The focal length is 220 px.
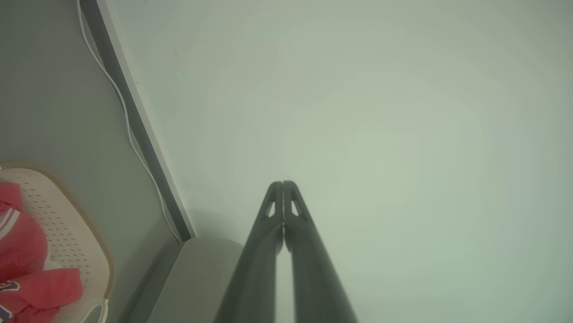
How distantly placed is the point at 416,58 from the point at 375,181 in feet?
1.242

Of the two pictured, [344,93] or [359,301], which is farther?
[359,301]

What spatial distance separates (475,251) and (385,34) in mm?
899

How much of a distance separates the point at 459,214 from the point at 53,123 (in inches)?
47.22

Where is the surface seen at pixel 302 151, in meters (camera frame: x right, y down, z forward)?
(0.047, -0.063, 0.699)

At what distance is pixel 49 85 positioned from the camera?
43.4 cm

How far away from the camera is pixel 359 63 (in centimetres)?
55.7

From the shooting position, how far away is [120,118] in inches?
24.78

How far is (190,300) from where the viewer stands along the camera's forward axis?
576 mm

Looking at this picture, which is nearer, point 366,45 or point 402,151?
point 366,45

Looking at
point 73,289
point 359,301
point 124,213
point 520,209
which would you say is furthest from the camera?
point 359,301

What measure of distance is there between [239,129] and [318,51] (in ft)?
1.019

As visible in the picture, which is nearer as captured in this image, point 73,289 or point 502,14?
point 73,289

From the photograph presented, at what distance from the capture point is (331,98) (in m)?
0.608

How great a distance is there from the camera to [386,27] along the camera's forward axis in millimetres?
511

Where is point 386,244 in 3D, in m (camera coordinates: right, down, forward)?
(0.401, 0.300, 0.884)

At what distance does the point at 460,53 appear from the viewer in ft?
1.723

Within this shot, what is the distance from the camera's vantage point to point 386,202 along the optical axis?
77.9cm

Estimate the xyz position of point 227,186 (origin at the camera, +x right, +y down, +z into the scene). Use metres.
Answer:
(-0.218, 0.056, 0.789)

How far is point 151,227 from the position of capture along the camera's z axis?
0.745m

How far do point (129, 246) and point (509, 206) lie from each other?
1263 millimetres

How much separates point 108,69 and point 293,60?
514 millimetres

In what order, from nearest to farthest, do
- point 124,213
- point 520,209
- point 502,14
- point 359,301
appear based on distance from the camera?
point 502,14 < point 124,213 < point 520,209 < point 359,301
